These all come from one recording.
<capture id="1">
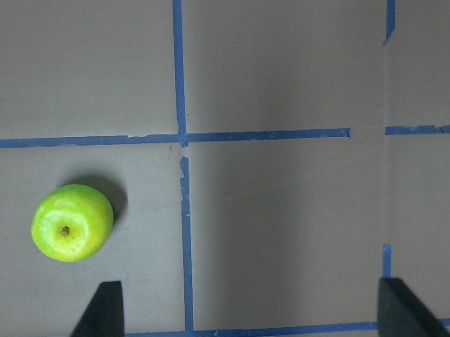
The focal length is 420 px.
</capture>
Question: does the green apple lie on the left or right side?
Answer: Left.

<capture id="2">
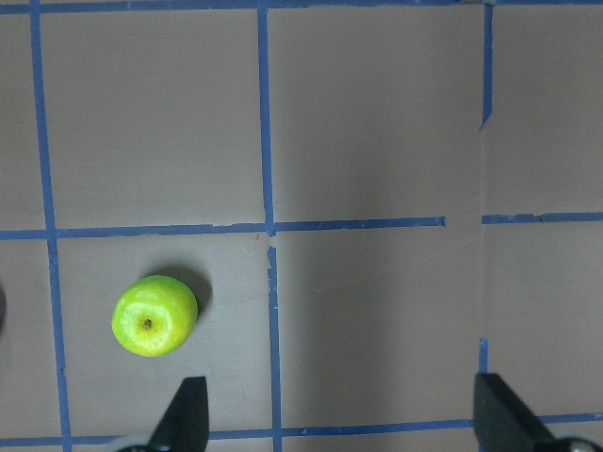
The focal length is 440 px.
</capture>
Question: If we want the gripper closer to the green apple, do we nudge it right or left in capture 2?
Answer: Left.

